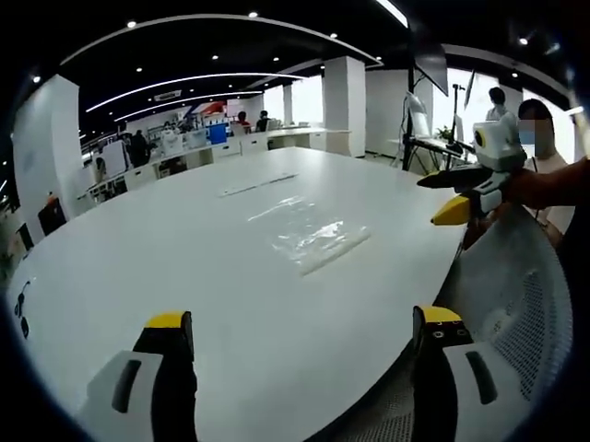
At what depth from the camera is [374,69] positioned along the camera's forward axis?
4.191 meters

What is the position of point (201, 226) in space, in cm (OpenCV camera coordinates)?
(-23.8, 0.5, 42.4)

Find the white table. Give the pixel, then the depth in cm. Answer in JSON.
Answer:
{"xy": [138, 276], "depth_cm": 26.5}

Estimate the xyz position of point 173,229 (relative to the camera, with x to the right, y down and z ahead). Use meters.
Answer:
(-0.317, 0.014, 0.411)

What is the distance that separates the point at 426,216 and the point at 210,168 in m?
1.039

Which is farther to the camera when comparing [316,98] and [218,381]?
[316,98]

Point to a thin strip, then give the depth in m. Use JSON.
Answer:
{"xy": [258, 184], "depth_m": 0.657}

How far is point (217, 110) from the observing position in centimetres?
569.8

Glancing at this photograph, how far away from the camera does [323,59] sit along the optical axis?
166.05 inches

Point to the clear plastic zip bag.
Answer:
(312,235)

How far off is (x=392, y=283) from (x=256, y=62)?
6.797m

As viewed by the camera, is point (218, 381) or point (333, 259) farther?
point (333, 259)

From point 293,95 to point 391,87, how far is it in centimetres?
351.5

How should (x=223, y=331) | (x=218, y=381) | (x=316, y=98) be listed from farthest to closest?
(x=316, y=98), (x=223, y=331), (x=218, y=381)

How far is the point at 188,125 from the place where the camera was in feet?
15.950

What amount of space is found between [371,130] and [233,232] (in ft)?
19.584

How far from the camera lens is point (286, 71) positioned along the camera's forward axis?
16.749ft

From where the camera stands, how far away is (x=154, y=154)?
1.883 metres

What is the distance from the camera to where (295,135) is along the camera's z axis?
11.564 feet

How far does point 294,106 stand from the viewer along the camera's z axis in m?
6.160
